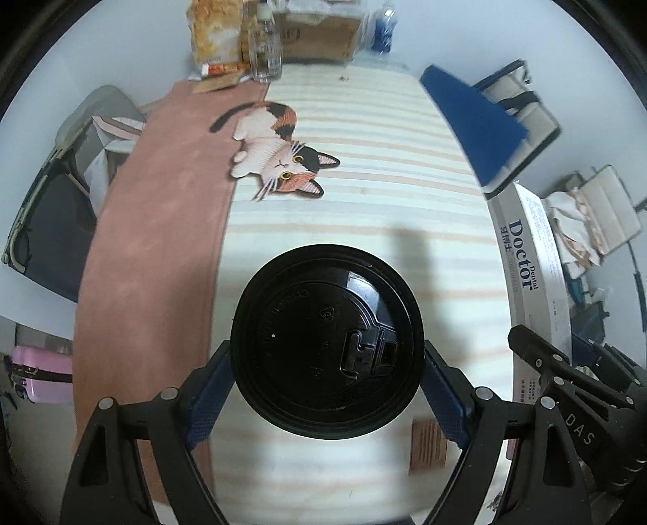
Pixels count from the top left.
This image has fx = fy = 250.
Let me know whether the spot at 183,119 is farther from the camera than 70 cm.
No.
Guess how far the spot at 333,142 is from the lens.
Roughly 39.9 cm.
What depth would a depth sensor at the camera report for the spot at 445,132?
Roughly 43.5 cm.
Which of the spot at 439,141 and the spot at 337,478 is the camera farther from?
The spot at 439,141.
